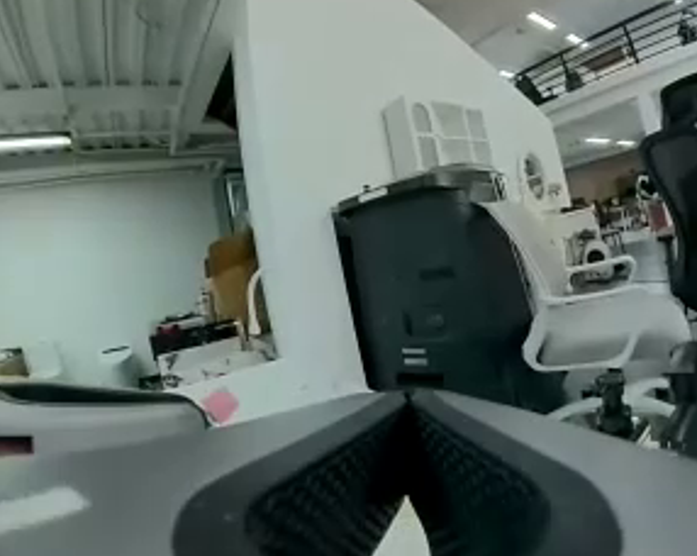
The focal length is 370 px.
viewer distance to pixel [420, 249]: 117 centimeters
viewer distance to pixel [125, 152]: 402 centimeters
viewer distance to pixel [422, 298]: 119 centimeters
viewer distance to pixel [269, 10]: 124 centimeters
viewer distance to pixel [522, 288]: 123 centimeters
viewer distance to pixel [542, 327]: 97 centimeters
